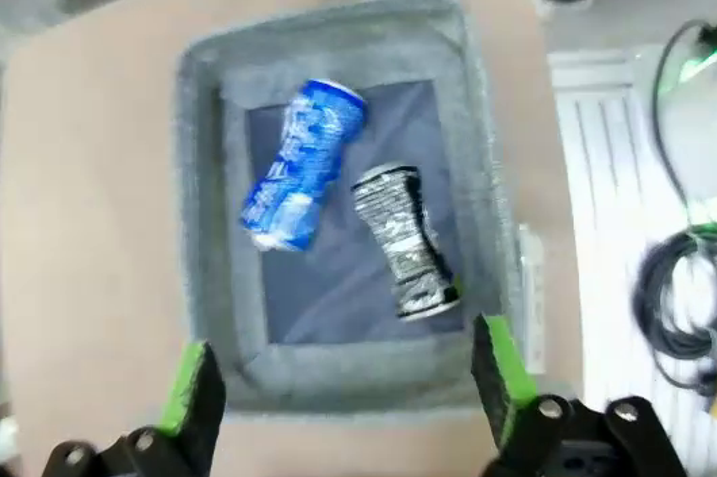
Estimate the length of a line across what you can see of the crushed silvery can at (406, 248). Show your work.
Physical span: about 11.0 cm
Opposite edges: (379, 167), (429, 317)
Span in pixels = sqrt((429 - 379)^2 + (317 - 167)^2) = 158 px
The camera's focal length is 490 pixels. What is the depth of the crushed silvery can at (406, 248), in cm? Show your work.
Depth = focal length * physical span / span in pixels = 490 * 11.0 / 158 = 34.1 cm
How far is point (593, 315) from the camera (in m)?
0.46
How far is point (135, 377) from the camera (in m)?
0.43
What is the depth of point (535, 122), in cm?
37.0
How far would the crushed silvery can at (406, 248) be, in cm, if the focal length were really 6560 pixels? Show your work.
Depth = focal length * physical span / span in pixels = 6560 * 11.0 / 158 = 456.7 cm
